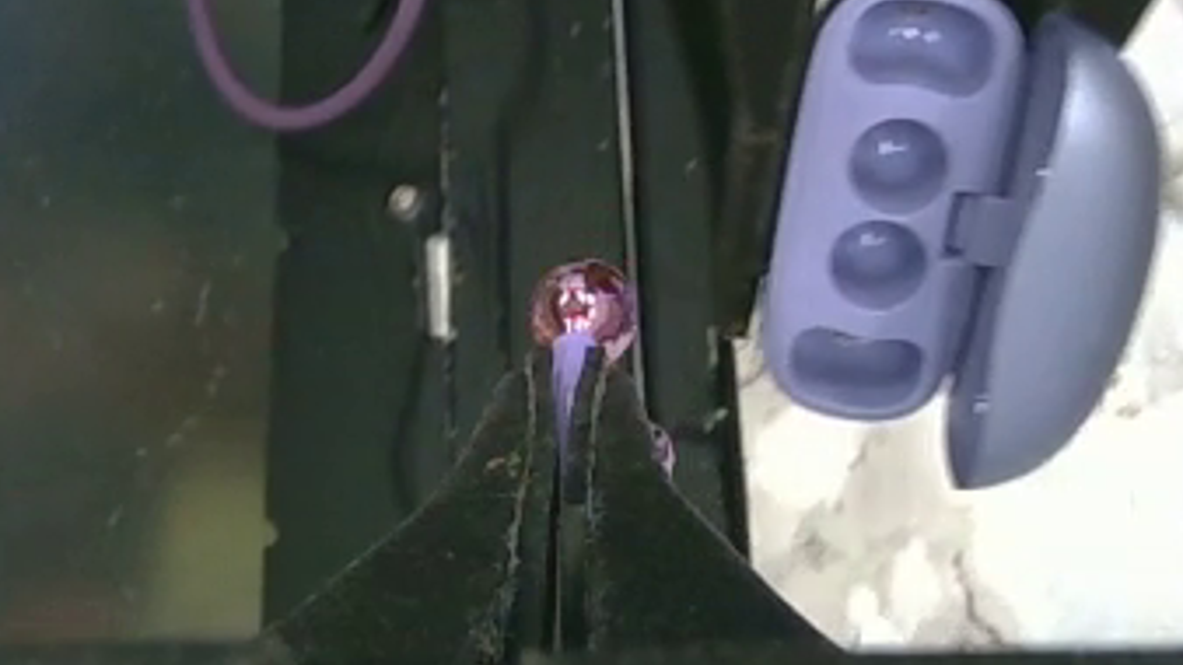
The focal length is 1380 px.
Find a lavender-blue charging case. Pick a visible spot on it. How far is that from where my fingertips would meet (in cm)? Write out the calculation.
Where the fingertips would meet: pixel (576, 399), depth ≈ 14.9 cm
Lavender-blue charging case: pixel (967, 201), depth ≈ 18.2 cm
Forward = object depth - fingertip depth = 18.2 - 14.9 = 3.3 cm
Right of the fingertips ≈ 5.0 cm
Down from the fingertips ≈ -2.2 cm
Straight-line distance = sqrt(forward^2 + right^2 + down^2) = sqrt(3.3^2 + 5.0^2 + (-2.2)^2) = 6.4 cm
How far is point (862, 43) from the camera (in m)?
0.178
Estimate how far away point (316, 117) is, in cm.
46.0
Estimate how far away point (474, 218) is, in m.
0.469
